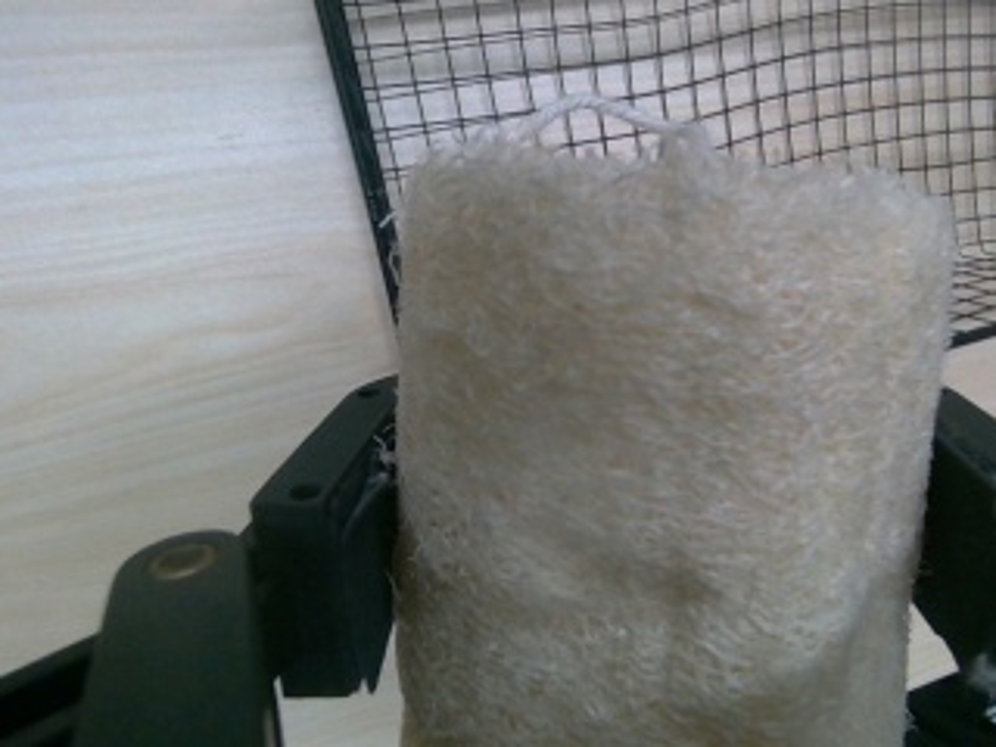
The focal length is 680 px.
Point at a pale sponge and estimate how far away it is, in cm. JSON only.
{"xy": [667, 468], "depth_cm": 6.4}
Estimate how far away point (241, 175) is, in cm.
21.1
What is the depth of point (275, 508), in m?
0.066
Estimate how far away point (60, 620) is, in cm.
22.0
